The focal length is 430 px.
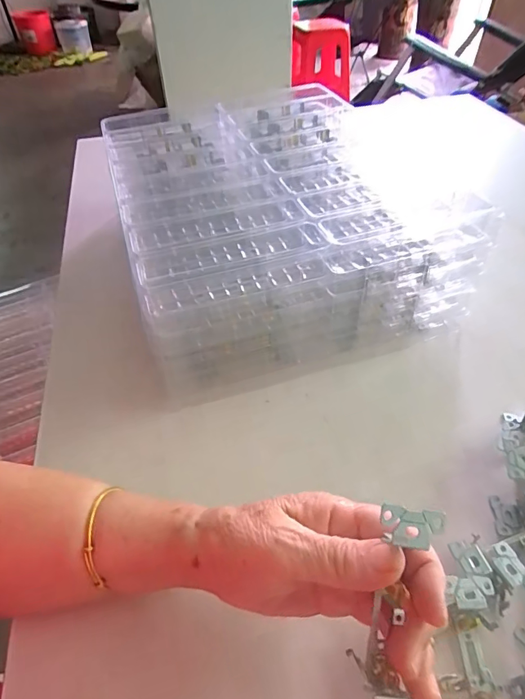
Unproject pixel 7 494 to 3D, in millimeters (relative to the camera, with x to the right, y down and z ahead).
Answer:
(-175, 100, 298)

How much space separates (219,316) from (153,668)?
26.2cm

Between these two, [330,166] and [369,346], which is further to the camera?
[330,166]

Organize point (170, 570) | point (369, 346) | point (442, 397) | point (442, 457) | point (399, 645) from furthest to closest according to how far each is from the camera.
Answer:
point (369, 346), point (442, 397), point (442, 457), point (170, 570), point (399, 645)

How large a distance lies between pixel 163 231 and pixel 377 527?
1.184ft

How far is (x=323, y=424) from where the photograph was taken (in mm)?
411

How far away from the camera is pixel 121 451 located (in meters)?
0.39

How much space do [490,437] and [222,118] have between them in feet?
1.77

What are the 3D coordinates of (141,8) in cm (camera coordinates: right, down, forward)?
(-61.2, -171.9, 218.7)

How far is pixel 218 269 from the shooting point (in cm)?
41.7

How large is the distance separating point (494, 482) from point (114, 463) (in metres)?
0.33

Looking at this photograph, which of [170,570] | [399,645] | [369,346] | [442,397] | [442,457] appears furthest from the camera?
[369,346]

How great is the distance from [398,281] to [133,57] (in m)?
2.44

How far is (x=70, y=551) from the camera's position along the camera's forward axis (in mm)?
280

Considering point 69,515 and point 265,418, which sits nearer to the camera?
point 69,515

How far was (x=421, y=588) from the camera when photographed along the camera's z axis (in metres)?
0.21

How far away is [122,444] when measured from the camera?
396 millimetres

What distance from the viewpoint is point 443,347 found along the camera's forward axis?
48.2cm

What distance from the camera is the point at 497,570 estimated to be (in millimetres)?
303

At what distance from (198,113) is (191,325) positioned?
408 millimetres

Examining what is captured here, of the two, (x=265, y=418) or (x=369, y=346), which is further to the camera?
(x=369, y=346)

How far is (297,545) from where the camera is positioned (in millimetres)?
227

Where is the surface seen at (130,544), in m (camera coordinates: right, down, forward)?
(-0.084, 0.125, 0.278)
